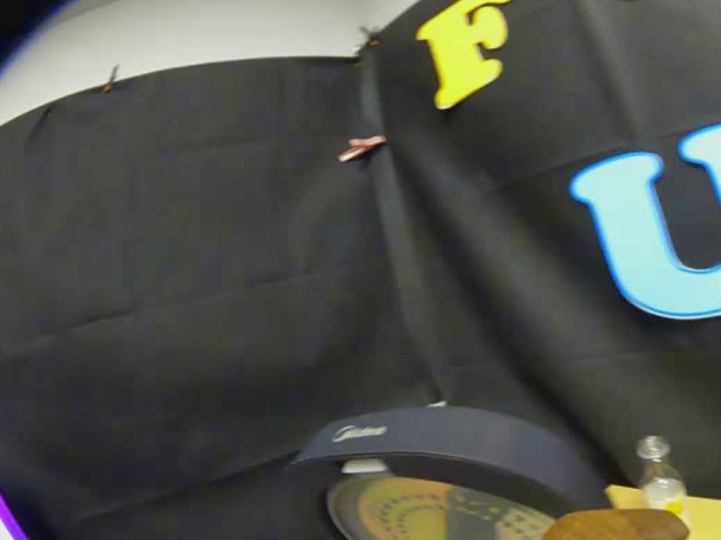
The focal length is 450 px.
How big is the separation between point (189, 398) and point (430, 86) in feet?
2.917

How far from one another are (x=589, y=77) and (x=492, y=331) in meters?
0.532

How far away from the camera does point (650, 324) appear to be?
0.559m

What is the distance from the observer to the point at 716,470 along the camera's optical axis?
461mm

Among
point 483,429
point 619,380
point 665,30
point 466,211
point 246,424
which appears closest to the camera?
point 483,429

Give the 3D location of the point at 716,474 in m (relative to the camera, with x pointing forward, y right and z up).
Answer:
(0.460, 0.543, -0.367)

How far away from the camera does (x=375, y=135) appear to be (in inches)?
41.11

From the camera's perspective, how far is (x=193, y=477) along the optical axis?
0.870 meters

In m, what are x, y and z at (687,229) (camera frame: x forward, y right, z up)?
(0.497, 0.441, 0.086)

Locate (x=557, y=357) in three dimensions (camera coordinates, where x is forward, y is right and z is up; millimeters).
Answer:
(663, 322, -163)

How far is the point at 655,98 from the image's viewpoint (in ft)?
1.637

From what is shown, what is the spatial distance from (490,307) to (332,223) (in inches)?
17.41

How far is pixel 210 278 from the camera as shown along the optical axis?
0.959 m

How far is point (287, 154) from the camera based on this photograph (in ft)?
3.335

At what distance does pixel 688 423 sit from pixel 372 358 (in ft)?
2.225

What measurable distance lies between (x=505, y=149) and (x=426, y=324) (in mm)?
459

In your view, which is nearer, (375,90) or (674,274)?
(674,274)

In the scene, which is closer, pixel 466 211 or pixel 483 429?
pixel 483 429

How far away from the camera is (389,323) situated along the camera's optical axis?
3.305 ft

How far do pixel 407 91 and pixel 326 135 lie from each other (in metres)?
0.230

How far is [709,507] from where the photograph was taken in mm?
413

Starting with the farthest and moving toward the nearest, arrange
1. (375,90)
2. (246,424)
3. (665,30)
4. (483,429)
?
(375,90) → (246,424) → (665,30) → (483,429)

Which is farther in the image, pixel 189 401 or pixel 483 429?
pixel 189 401
